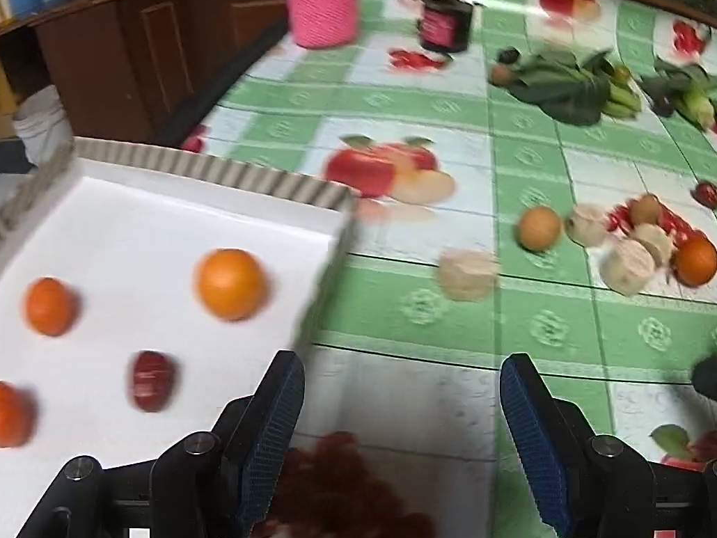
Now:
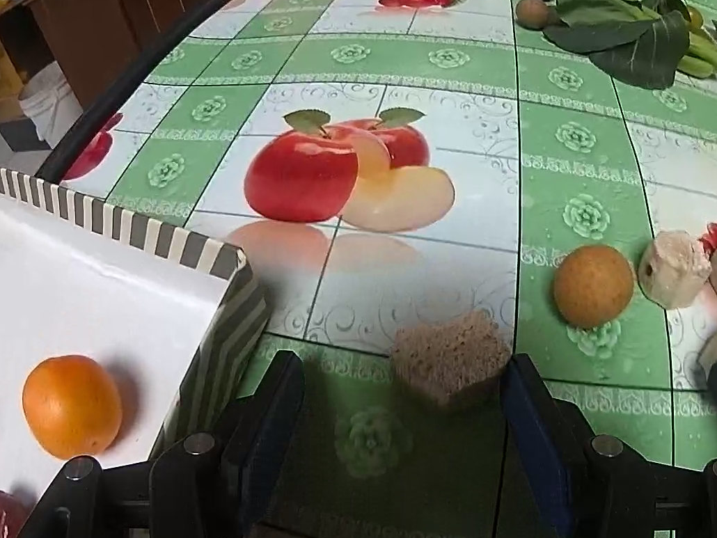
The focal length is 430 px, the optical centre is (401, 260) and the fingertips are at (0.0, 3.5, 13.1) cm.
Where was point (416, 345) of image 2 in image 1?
[444, 257]
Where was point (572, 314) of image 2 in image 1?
[528, 244]
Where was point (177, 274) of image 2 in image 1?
[301, 213]
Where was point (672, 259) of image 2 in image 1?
[585, 215]
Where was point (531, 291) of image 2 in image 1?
[504, 235]
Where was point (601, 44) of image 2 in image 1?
[548, 97]
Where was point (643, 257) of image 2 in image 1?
[568, 217]
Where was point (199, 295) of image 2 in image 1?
[312, 229]
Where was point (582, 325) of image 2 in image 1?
[533, 250]
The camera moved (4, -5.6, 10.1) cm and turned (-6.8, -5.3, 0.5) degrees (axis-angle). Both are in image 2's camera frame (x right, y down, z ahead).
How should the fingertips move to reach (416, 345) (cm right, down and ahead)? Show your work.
In image 1: (444, 257)
Lens distortion: small
Corrected for the turn = (444, 257) rotated by (6.8, 5.3, -0.5) degrees = (485, 205)
Disparity in y = 205 − 345 = -140 px
Pixels from centre = 205 − 260 = -55 px
Depth = (focal length × move down − pixels from centre × move ahead) ÷ disparity = (430 × (-5.6) − (-55) × 10.1) ÷ (-140) = (-2408 − (-555.5)) ÷ (-140) = -1852.5 ÷ (-140) = 13.2 cm
Right of the camera = (x − centre x) × depth ÷ focal length = (416 − 401) × 13.2 ÷ 430 = 0.5 cm
Down from the camera = (y − centre y) × depth ÷ focal length = (345 − 260) × 13.2 ÷ 430 = 2.6 cm
From the fingertips = (right, down, depth) − fingertips = (0.5, 2.6, 13.2) − (0.0, 3.5, 13.1) = (0.5, -0.9, 0.1) cm
Between the fingers? yes
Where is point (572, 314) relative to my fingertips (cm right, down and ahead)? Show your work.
In image 1: (528, 244)
Lens distortion: small
Corrected for the turn = (528, 244) rotated by (6.8, 5.3, -0.5) degrees = (574, 190)
Disparity in y = 190 − 314 = -124 px
Pixels from centre = 190 − 260 = -70 px
Depth = (focal length × move down − pixels from centre × move ahead) ÷ disparity = (430 × (-5.6) − (-70) × 10.1) ÷ (-124) = (-2408 − (-707)) ÷ (-124) = -1701 ÷ (-124) = 13.7 cm
Right of the camera ≈ 5.8 cm
Down from the camera ≈ 1.8 cm
From the fingertips = (right, down, depth) − fingertips = (5.8, 1.8, 13.7) − (0.0, 3.5, 13.1) = (5.8, -1.7, 0.6) cm
Between the fingers? no
